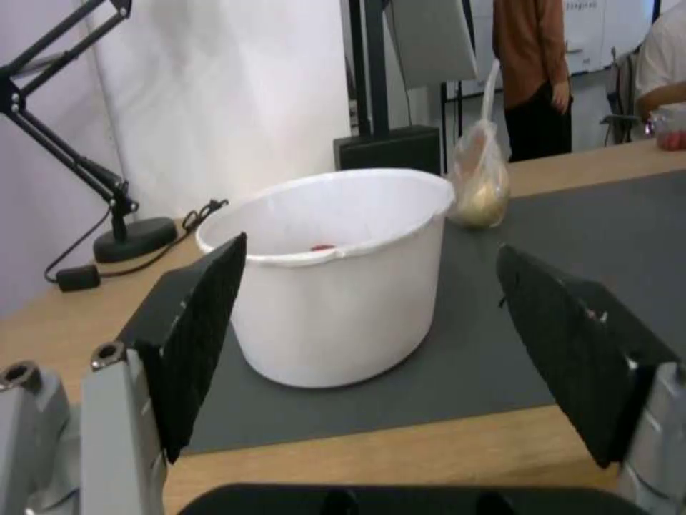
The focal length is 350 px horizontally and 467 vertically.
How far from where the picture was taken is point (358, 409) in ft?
0.840

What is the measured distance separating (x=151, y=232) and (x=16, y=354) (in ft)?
0.919

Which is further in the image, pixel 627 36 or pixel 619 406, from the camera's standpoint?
pixel 627 36

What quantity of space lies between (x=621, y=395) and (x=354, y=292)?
0.554 ft

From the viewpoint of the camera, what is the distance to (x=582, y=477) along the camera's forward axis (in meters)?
0.204

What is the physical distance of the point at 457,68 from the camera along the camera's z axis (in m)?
1.758

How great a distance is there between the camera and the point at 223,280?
11.1 centimetres

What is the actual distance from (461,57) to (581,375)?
6.116ft

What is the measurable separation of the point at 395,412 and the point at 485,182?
0.298 meters

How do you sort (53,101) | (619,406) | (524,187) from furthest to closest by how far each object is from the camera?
(53,101) → (524,187) → (619,406)

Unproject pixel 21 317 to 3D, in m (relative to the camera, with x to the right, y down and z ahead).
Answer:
(-0.445, 0.060, 0.475)

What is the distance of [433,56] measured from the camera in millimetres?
1811

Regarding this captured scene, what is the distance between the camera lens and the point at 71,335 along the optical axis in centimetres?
41.3

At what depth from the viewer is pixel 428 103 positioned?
2863 millimetres

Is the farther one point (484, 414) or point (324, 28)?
point (324, 28)

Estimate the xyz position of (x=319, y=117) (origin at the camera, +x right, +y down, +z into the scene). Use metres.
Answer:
(-0.053, -0.242, 0.792)

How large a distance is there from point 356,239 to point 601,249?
280 mm

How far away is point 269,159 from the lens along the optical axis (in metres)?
0.808

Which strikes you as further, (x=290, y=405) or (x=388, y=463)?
(x=290, y=405)

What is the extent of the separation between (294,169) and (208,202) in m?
0.215

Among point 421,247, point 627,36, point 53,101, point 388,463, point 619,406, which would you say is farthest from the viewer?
point 627,36

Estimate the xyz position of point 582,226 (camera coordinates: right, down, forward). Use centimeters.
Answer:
(31.4, -3.2, 45.2)

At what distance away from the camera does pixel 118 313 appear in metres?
0.443
